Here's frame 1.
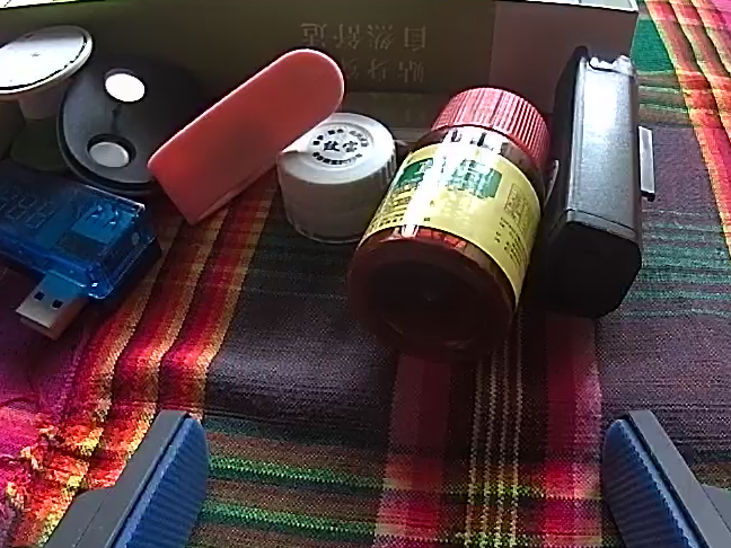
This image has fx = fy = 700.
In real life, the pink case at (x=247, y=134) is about 48 mm long.
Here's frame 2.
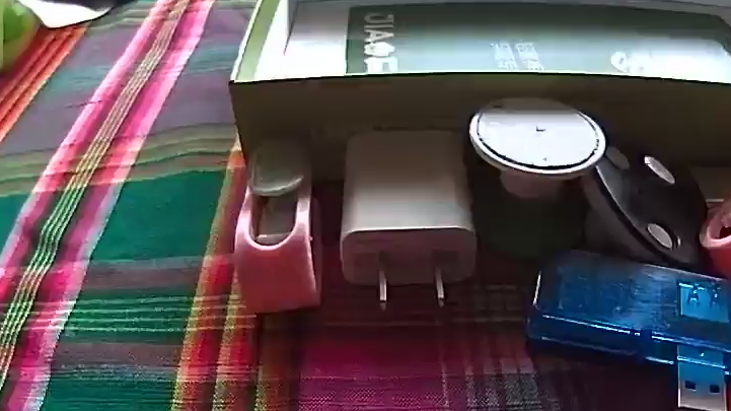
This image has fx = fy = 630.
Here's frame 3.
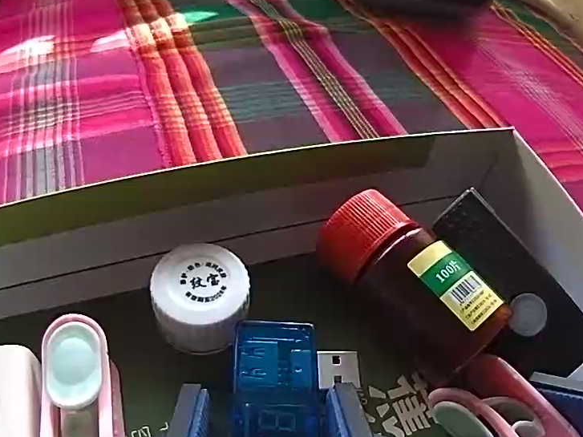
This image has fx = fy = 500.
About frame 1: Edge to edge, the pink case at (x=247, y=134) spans 19 mm.
